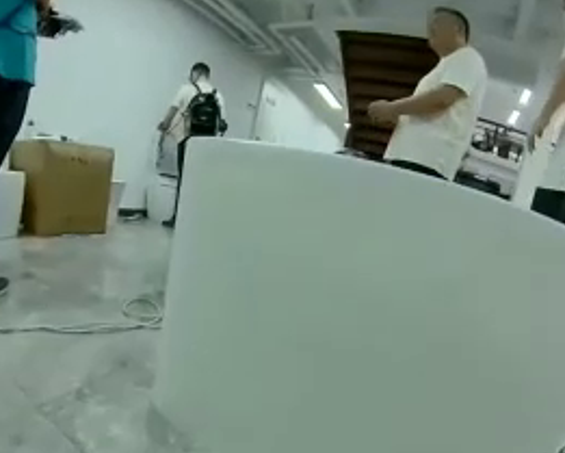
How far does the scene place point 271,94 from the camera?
5.679 meters

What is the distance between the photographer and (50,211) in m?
1.947

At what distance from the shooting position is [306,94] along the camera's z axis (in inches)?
254.14

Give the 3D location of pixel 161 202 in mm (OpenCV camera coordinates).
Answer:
(-1328, -312, 3602)

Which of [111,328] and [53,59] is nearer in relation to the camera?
[111,328]

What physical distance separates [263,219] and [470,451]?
17.66 inches

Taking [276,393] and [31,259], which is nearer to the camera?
[276,393]

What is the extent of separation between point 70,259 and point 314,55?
4.631 m

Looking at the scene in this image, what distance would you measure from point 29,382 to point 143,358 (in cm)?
32.4

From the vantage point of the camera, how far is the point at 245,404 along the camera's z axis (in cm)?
50.7

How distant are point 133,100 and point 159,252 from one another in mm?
2036

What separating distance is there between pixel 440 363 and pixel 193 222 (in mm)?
437

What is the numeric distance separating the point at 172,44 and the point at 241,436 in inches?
163.22

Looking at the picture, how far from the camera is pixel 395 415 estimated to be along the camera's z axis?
1.343ft

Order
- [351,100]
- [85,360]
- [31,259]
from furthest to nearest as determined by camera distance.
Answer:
[351,100], [31,259], [85,360]

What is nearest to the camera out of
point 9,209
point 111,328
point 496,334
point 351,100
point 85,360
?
point 496,334

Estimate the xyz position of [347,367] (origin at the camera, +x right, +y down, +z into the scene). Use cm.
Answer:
(9.9, 19.5, 44.3)

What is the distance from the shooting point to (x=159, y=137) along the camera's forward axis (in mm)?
3706

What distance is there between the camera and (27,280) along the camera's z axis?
1.130 m

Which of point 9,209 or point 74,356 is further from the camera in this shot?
point 9,209

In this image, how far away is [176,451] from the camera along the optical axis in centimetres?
50.1

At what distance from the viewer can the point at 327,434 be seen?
1.460ft

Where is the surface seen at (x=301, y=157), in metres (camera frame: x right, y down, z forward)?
(0.027, -0.096, 0.478)
